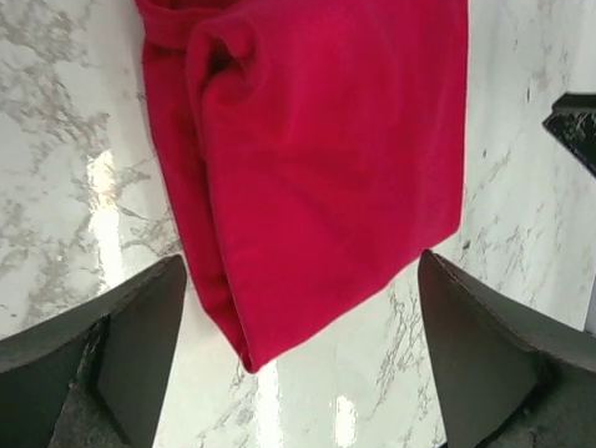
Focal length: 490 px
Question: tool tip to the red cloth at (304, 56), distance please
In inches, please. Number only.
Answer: 4.4

